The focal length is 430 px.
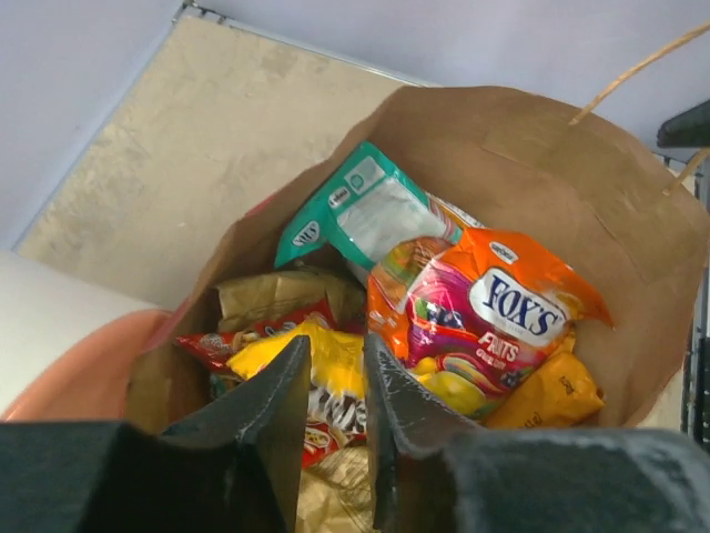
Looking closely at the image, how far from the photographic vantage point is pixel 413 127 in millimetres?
272

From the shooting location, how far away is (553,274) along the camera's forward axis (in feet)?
0.885

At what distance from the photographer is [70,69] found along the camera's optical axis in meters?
0.460

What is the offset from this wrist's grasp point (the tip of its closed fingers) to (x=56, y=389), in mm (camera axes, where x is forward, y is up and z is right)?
(35, -26, -123)

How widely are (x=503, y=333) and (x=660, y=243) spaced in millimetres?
109

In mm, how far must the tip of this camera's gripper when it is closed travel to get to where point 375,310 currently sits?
155

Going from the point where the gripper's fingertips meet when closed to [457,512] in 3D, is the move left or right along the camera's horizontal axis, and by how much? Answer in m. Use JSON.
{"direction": "right", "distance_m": 0.017}

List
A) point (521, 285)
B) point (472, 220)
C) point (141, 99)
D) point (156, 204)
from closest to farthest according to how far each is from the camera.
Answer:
point (521, 285) → point (472, 220) → point (156, 204) → point (141, 99)

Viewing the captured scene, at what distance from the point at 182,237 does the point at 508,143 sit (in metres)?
0.346

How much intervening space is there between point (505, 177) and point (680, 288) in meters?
0.128

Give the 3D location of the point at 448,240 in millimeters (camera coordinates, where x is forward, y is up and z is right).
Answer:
(303, 21, 62)

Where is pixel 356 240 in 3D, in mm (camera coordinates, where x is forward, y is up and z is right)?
(314, 22, -3)

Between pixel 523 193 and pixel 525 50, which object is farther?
pixel 525 50

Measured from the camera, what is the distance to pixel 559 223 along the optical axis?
0.314 metres

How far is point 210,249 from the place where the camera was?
0.463 meters

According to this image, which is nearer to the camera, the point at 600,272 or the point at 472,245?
the point at 472,245

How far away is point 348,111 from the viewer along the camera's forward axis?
21.30 inches

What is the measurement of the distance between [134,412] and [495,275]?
201mm

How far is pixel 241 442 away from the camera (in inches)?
2.46

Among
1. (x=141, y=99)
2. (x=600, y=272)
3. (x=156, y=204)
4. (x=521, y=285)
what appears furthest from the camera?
(x=141, y=99)

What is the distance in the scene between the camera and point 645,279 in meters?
0.273

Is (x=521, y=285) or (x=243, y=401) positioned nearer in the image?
(x=243, y=401)

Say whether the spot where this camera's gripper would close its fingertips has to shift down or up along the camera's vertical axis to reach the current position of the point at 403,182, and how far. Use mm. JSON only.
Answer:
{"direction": "up", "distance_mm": 82}

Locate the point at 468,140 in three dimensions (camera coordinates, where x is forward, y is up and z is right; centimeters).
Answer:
(29.0, 8.7, 7.3)

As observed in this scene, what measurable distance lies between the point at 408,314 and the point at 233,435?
212mm

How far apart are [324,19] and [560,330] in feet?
1.661

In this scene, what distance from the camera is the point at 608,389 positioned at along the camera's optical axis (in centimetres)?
27.8
